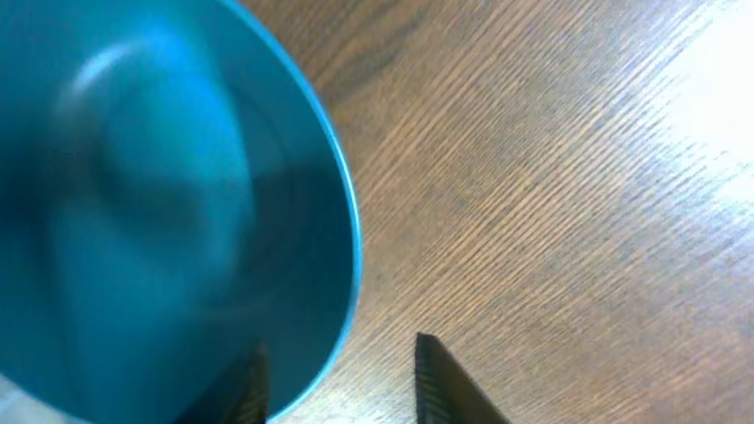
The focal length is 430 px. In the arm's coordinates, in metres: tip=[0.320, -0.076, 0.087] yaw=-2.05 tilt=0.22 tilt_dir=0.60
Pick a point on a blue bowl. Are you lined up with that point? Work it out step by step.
Blue bowl: pixel (136, 224)
Spot straight below the gripper: (374, 217)
Gap right in the image ≈ -0.110 m
Gap up in the image ≈ -0.010 m
Image right, in the arm's axes = (cos(yaw), sin(yaw)) = (cos(-2.05), sin(-2.05)) = (-0.461, -0.887)
Image up, in the arm's axes = (-sin(yaw), cos(yaw)) = (0.887, -0.461)
Move = gap right × image right + gap up × image up = -0.110 × (-0.461, -0.887) + (-0.010) × (0.887, -0.461) = (0.042, 0.102) m
New position = tip + move = (0.320, -0.076) + (0.042, 0.102) = (0.362, 0.026) m
Length of the move = √(0.042² + 0.102²) = 0.110 m
Lined up (within 0.02 m)? 0.110 ≥ 0.02, so no
